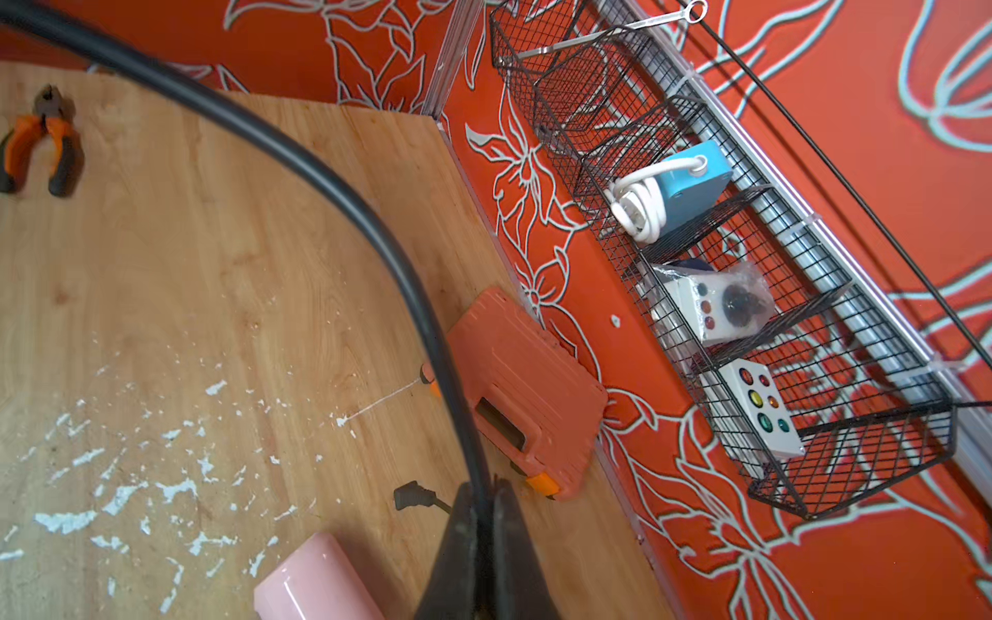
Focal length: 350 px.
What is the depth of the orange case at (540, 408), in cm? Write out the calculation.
Real size ≈ 26.6 cm
Edge pixels: (456, 323), (589, 458)
Size in pixels = √((589 − 456)² + (458 − 323)²) = 190 px
Distance from the camera = focal length × real size ÷ size in pixels = 350 × 26.6 ÷ 190 = 49.0 cm
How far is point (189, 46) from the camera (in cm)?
56.2
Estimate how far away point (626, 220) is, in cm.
29.2
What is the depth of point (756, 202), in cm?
38.2
